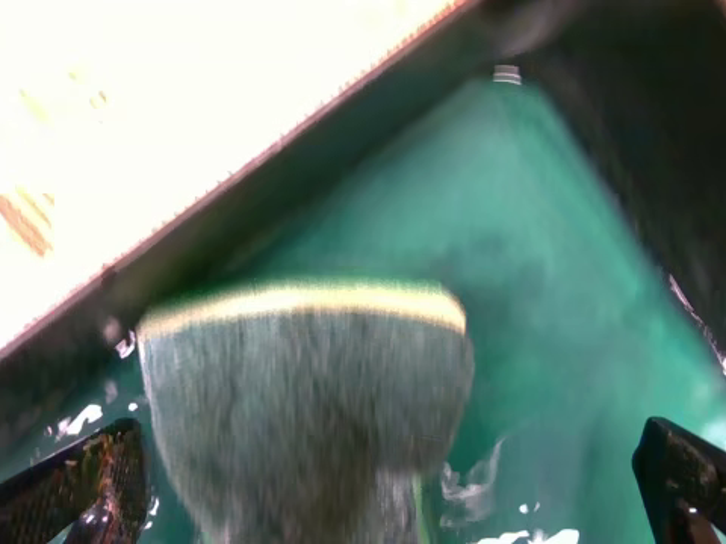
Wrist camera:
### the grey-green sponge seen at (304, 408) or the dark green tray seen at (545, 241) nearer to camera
grey-green sponge

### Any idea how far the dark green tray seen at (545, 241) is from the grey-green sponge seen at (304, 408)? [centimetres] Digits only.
6.8

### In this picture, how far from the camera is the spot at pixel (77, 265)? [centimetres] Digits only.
10.0

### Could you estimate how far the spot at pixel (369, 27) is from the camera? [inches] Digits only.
4.1

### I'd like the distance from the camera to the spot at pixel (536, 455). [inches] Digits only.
4.6

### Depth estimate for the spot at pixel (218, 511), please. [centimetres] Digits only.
8.3

